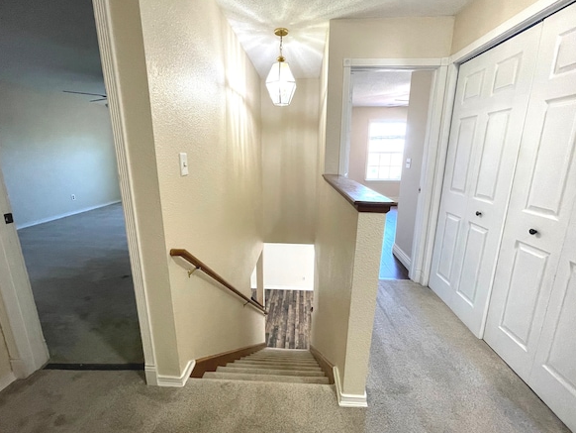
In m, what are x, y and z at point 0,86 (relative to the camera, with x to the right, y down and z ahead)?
(-4.95, -2.24, 3.92)

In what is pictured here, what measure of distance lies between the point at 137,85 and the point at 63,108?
6.10m

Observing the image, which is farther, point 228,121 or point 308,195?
point 308,195

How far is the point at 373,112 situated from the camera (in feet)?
20.5

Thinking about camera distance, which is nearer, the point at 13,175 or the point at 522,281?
the point at 522,281

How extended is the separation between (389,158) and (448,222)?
5.02 meters

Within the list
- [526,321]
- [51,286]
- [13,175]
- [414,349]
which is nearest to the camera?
[526,321]

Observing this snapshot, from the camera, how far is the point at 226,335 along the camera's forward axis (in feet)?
7.23

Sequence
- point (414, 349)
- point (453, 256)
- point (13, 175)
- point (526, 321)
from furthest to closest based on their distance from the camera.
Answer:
point (13, 175) > point (453, 256) > point (414, 349) > point (526, 321)

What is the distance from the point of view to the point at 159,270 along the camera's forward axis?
1.21m

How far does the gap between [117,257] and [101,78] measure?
3321 mm

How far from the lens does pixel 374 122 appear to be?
6.33 meters

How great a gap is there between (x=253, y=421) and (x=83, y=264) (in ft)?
9.95

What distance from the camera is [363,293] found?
1091 millimetres

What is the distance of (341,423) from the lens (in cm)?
119

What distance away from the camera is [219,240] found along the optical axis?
204 centimetres

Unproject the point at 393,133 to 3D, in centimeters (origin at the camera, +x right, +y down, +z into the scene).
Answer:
(291, -231, 638)

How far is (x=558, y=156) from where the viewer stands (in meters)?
1.20

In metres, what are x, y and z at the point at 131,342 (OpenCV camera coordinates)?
(-1.15, 0.92, 1.73)

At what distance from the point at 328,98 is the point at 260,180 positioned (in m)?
2.13

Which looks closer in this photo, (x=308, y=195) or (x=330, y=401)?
(x=330, y=401)

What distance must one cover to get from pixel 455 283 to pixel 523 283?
1.92 feet

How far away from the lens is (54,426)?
1.17 metres
